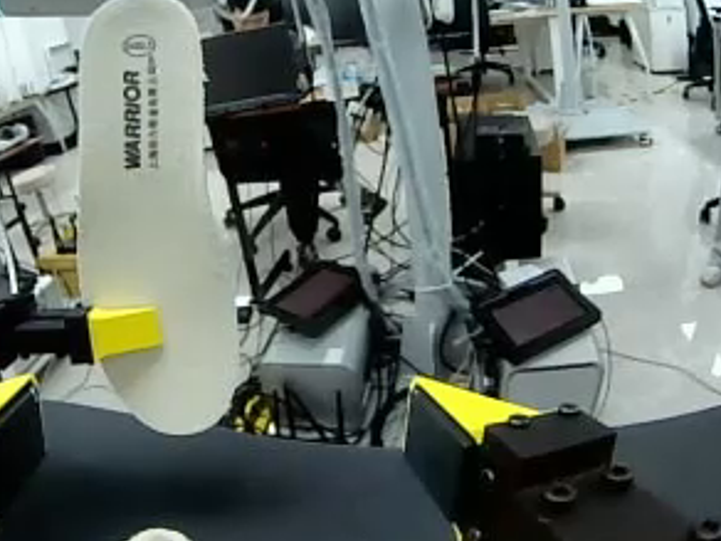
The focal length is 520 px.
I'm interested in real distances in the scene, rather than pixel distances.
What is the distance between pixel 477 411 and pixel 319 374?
3.541 ft

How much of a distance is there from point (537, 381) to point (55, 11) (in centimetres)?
107.5

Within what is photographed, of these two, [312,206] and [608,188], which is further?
[608,188]

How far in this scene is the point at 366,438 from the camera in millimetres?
1214

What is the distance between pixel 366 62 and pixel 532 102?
2.70 m

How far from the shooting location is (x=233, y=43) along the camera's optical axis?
1.42 meters

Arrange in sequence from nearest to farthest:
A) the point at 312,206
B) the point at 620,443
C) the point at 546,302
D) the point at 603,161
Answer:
the point at 620,443, the point at 546,302, the point at 312,206, the point at 603,161

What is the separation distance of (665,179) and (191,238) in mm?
2853

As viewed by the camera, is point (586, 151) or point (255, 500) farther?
point (586, 151)

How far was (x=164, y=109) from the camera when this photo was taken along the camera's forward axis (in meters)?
0.24

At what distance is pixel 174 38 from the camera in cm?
24.0

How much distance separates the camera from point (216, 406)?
0.28 metres

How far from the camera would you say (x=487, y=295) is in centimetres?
124.2

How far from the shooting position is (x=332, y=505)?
338 millimetres

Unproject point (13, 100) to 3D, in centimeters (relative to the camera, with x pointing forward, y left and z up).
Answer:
(480.9, 394.5, 193.5)

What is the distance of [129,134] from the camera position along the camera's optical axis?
0.795ft

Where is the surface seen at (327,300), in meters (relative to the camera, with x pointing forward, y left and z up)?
(1.305, 0.082, -0.074)

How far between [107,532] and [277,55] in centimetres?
139.1

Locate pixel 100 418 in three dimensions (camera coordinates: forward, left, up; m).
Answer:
(0.422, 0.229, -0.143)

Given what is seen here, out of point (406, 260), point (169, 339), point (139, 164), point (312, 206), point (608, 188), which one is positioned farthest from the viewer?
point (608, 188)

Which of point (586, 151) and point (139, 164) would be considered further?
point (586, 151)

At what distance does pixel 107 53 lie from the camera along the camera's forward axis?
23.0 centimetres

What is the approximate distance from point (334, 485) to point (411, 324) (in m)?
0.94
